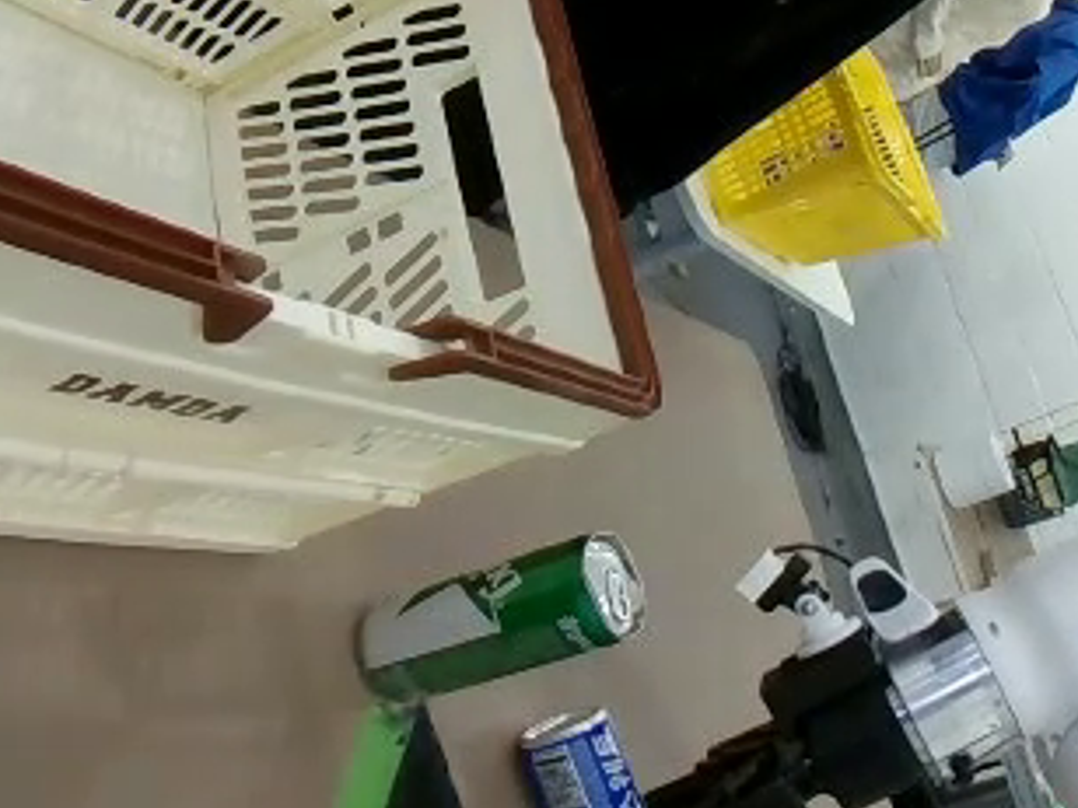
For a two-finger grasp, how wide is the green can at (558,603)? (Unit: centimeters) 4.7
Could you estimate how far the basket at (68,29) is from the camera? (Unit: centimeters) 53.4
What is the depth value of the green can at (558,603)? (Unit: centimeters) 54.2
